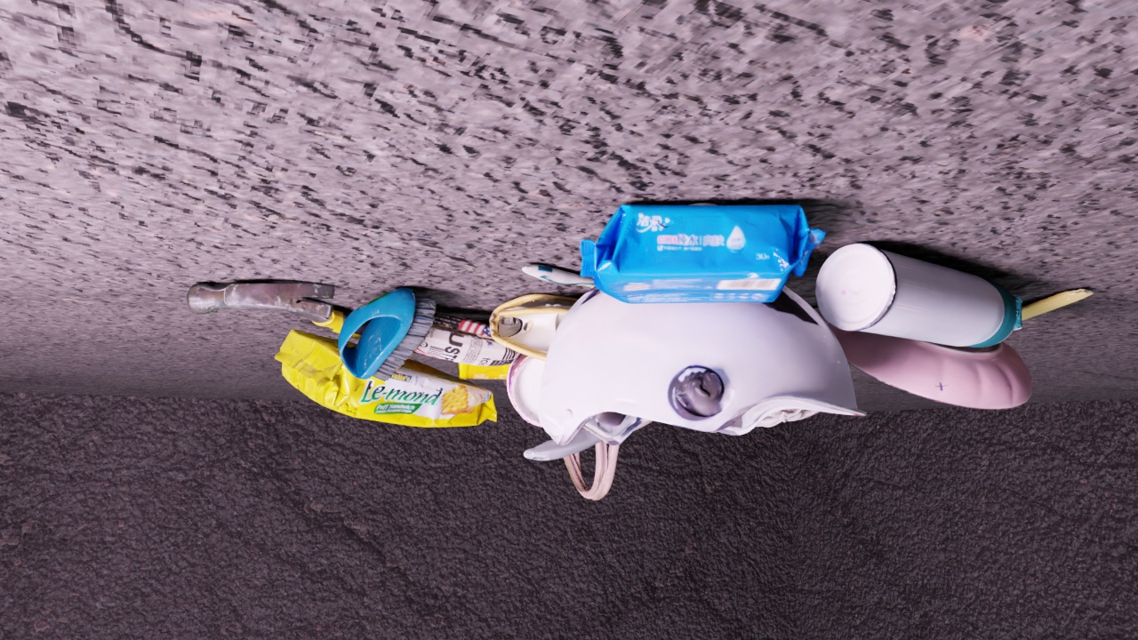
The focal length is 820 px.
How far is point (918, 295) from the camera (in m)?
0.65
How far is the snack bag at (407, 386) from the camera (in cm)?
99.5
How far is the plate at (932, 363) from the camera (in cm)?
79.2
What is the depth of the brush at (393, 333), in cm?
81.8
